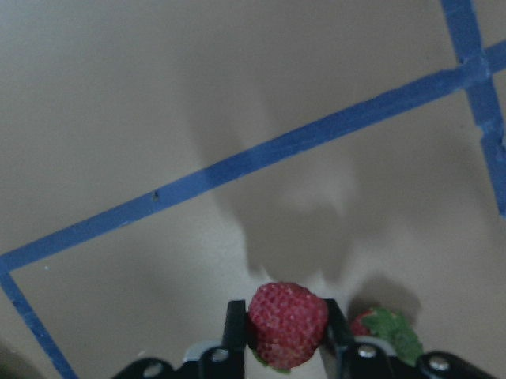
Question: Which way is the strawberry at x=288, y=317 from the hand, and how far along each of the hand's axes? (in m)
Answer: right: 0.001 m / up: 0.014 m / back: 0.025 m

